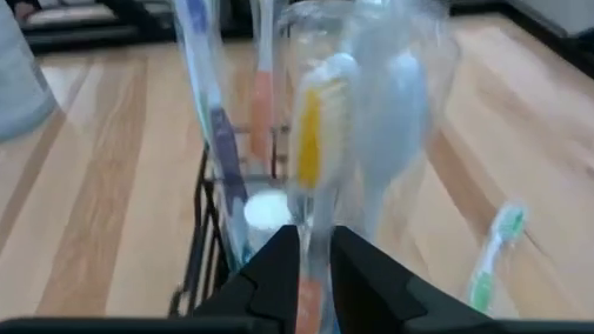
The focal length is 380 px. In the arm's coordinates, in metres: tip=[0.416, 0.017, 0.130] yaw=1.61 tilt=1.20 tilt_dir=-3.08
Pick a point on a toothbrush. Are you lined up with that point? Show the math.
Toothbrush: pixel (506, 228)
Where the gripper would land if lowered straight down: below the picture
Error right in the picture ≈ 0.146 m
Error up in the picture ≈ 0.109 m
Picture right, in the arm's axes = (cos(yaw), sin(yaw)) = (cos(1.61), sin(1.61)) = (-0.039, 0.999)
Picture up, in the arm's axes = (-sin(yaw), cos(yaw)) = (-0.999, -0.039)
Move = error right × picture right + error up × picture up = 0.146 × (-0.039, 0.999) + 0.109 × (-0.999, -0.039) = (-0.115, 0.142) m
Goal = tip + move = (0.416, 0.017) + (-0.115, 0.142) = (0.301, 0.159) m
Length of the move = √((-0.115)² + 0.142²) = 0.183 m
Lined up (within 0.02 m)? 0.183 ≥ 0.02, so no
